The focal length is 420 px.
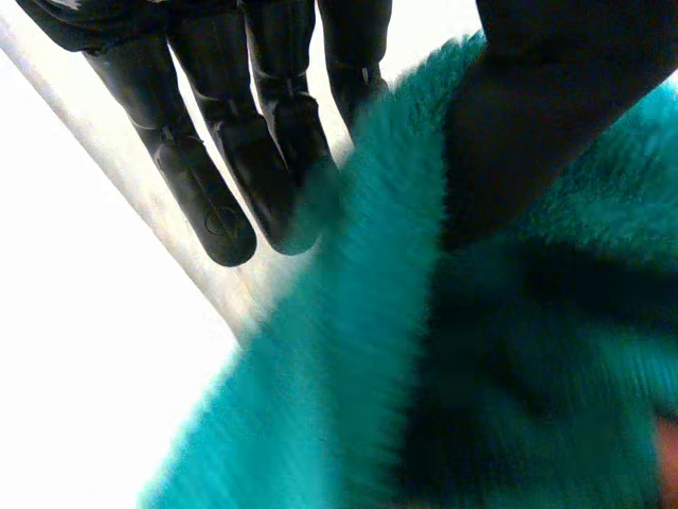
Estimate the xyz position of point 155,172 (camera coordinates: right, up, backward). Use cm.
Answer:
(-21.3, 9.9, -47.7)

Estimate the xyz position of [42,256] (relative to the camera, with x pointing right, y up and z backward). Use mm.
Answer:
(-312, 2, -433)

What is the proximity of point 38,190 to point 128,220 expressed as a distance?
9.4cm

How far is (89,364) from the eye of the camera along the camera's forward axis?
43.1cm

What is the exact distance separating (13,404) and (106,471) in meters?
0.11

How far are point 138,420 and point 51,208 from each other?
0.25m

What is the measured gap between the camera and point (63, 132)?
468mm

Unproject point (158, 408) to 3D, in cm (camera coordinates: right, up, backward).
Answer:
(-19.5, -16.1, -44.3)

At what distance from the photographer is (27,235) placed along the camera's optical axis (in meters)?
0.43

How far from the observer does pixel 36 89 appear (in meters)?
0.47

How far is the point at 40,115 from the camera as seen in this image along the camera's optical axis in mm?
463

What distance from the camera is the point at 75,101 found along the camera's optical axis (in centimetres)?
47.5

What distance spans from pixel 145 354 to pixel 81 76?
1.069ft

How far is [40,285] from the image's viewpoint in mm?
428

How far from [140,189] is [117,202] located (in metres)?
0.03

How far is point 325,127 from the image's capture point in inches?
18.48

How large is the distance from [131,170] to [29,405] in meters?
0.27

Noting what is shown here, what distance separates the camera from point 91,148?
18.73 inches
